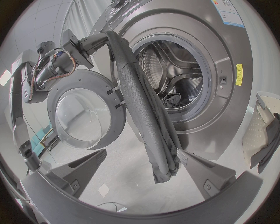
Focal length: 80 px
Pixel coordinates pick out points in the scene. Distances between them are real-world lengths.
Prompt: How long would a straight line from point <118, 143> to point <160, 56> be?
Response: approx. 0.768 metres

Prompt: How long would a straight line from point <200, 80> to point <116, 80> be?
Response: approx. 0.490 metres

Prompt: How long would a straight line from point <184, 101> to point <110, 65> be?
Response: approx. 0.420 metres

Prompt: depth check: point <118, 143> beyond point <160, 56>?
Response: yes

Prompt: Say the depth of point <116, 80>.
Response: approx. 0.347 metres

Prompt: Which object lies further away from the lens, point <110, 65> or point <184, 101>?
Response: point <184, 101>

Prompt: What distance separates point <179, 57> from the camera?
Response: approx. 0.348 metres

